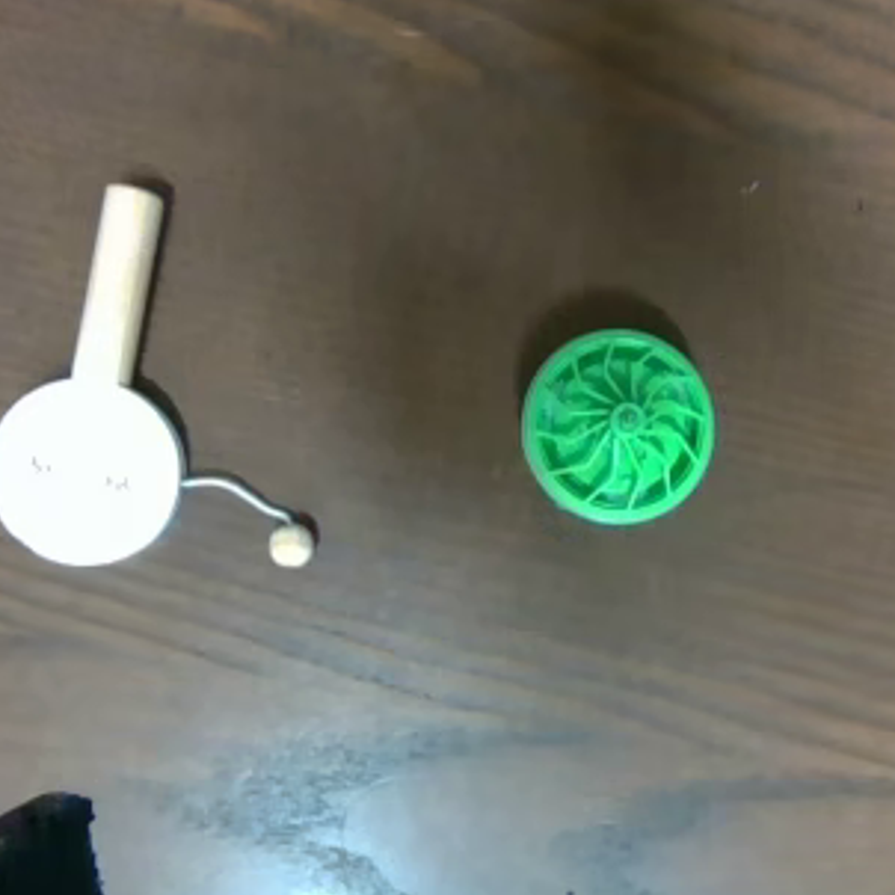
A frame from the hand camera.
When passing the green spiral disc seen at [617, 407] over to the little rattle drum seen at [84, 457], does the object travel rightward in the photo?
No
Turned a quarter turn clockwise, would the little rattle drum seen at [84, 457] sit above the green spiral disc seen at [617, 407] in the picture?
Yes
